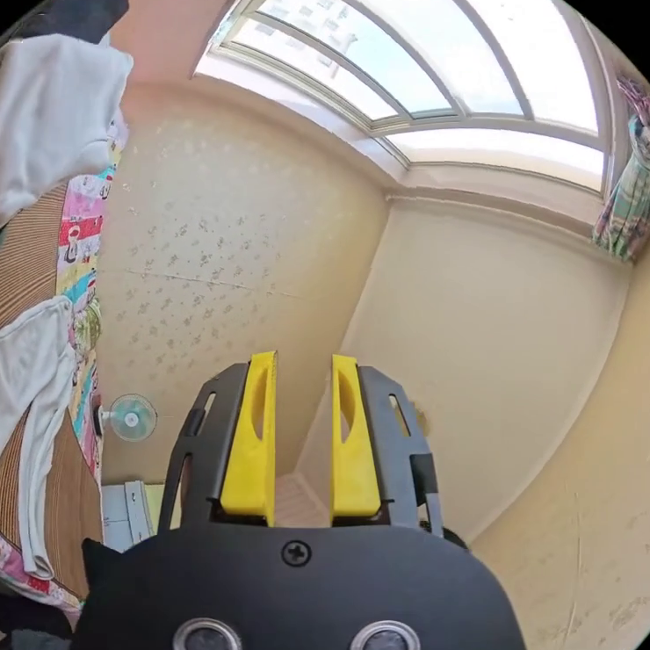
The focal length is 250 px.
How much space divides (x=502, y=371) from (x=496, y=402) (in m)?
0.32

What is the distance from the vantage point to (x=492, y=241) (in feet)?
7.58

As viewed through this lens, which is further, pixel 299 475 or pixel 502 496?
pixel 299 475

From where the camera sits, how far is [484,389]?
2.25 meters

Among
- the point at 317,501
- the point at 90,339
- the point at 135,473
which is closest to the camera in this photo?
the point at 90,339

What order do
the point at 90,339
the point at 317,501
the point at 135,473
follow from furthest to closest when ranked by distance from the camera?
the point at 317,501 > the point at 135,473 > the point at 90,339

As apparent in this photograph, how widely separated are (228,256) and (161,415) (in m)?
1.88

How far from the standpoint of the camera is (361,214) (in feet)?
10.10

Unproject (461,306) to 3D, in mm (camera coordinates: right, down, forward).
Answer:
(1521, -234, 2540)

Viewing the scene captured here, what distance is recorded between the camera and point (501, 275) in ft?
7.31

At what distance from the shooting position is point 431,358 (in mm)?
2736

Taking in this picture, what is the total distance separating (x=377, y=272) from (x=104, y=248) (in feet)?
10.40

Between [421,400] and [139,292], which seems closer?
[139,292]

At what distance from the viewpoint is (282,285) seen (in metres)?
2.74

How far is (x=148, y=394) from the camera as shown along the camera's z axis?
2116mm

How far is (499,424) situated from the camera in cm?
205.7

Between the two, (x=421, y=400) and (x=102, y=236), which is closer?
(x=102, y=236)

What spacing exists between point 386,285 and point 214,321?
2.22m

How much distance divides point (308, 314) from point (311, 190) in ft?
4.86

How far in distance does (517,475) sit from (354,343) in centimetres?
270.9

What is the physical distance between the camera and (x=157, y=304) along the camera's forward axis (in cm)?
196.0

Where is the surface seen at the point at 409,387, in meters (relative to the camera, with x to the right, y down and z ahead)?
(1.003, 0.715, 2.743)

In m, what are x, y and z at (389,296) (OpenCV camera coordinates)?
(0.858, -0.390, 3.247)
